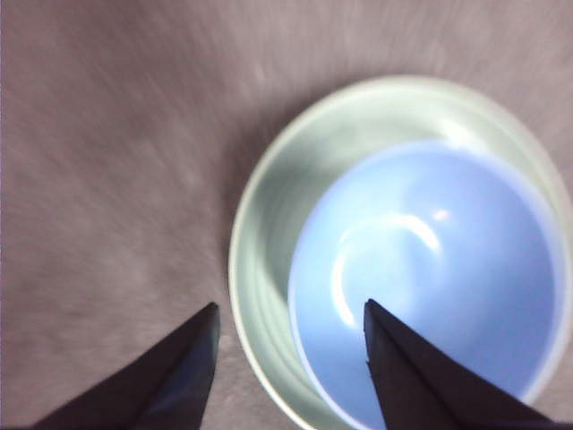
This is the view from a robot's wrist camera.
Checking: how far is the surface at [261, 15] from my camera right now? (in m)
0.240 m
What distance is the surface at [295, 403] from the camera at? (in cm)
21.1 cm
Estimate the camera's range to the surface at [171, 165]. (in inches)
8.9 in
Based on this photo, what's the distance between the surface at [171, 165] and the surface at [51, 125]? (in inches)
2.5 in
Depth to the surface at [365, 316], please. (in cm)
11.7 cm
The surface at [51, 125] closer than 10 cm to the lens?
no
